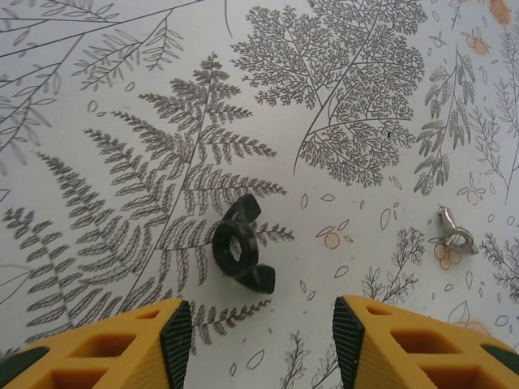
<question>From the camera's view, which side of the black winged nut at (242, 254) should I push, left or right, to slide it toward the small silver winged nut at (454, 235)?</question>
<answer>left</answer>
<question>After rotating the photo 90 degrees counterclockwise, is the small silver winged nut at (454, 235) higher or lower than the black winged nut at (242, 254)?</question>
<answer>higher</answer>
